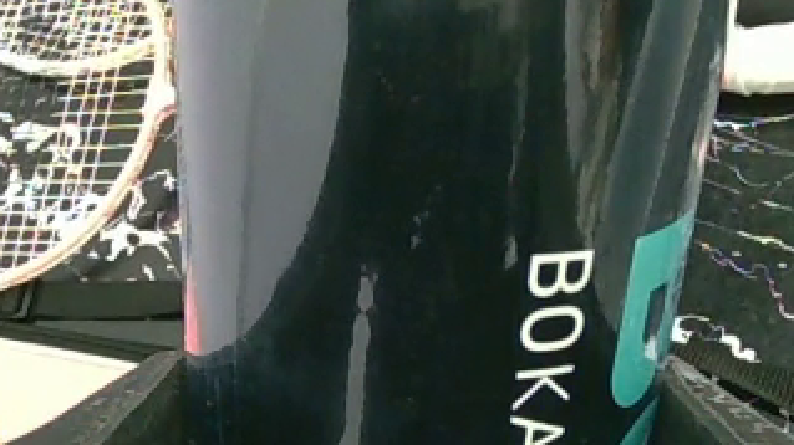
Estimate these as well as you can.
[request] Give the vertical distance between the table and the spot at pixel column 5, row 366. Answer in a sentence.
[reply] It's 0.0 cm up.
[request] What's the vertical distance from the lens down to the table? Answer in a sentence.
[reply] The camera is at 34.4 cm.
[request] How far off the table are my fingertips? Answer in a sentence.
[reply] I'd estimate 20.8 cm.
